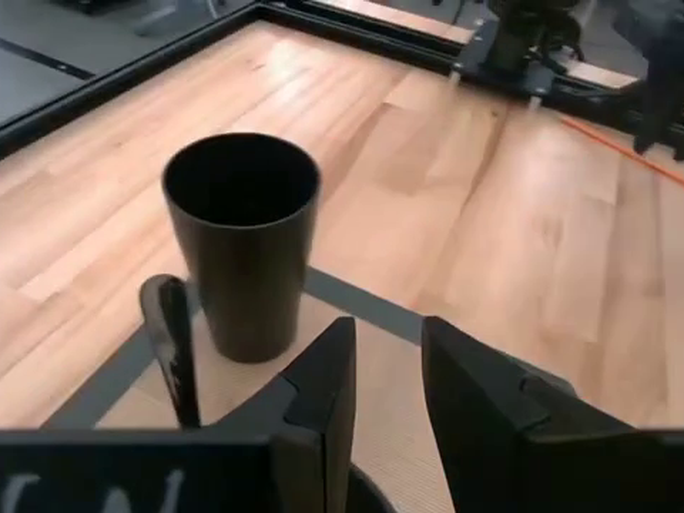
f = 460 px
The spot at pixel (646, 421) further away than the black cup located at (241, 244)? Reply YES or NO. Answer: YES.
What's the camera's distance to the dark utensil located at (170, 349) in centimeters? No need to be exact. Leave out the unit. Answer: 19
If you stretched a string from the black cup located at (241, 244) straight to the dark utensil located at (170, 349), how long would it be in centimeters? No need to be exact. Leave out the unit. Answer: 6
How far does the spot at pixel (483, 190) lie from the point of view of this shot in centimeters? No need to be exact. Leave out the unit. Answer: 47
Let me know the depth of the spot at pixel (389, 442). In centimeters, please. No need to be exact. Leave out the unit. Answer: 28
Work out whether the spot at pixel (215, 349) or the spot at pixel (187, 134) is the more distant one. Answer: spot at pixel (187, 134)
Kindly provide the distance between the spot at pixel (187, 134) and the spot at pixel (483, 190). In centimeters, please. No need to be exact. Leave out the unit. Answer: 31
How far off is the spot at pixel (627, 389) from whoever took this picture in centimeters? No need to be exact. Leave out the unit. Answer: 32
